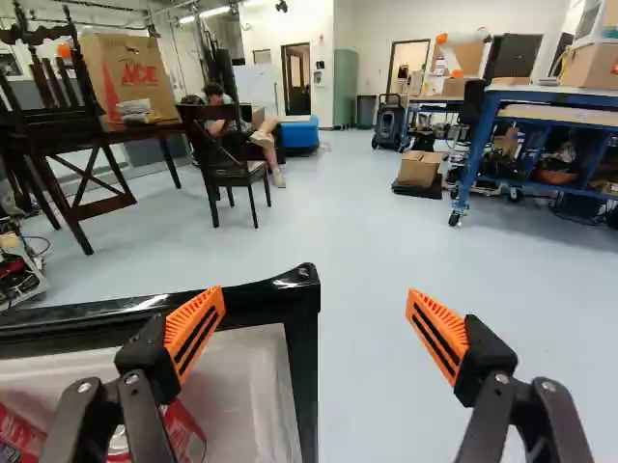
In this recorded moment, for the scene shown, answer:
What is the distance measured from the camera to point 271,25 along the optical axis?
6.09 meters

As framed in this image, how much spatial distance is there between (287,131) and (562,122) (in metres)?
3.39

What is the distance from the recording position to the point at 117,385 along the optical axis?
0.10 meters

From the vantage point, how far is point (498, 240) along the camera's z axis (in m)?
1.75

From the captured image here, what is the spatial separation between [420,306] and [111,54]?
8.708 feet

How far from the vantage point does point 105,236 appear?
1.82m

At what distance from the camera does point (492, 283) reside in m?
1.35

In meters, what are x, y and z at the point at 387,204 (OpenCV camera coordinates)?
(0.695, -0.383, 2.341)

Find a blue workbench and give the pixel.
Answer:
(474, 145)

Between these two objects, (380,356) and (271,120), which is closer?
(380,356)

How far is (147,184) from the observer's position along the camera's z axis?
2870 millimetres

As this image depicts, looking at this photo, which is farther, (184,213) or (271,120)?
(271,120)

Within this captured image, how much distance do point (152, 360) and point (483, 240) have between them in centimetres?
211.5

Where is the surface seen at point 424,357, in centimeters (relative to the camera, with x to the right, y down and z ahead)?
(44.4, 49.0, 97.1)

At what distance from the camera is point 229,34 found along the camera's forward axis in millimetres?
6743

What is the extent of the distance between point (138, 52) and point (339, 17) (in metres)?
5.98

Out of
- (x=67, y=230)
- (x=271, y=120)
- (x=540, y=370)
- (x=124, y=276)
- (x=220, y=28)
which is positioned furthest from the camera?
(x=220, y=28)

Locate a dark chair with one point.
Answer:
(232,164)

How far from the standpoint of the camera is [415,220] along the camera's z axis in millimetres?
2031
